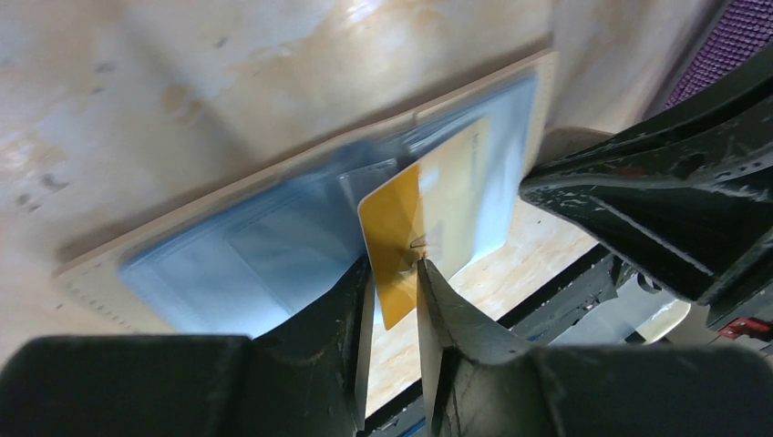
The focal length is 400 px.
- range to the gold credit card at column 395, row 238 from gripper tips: 0.016 m.
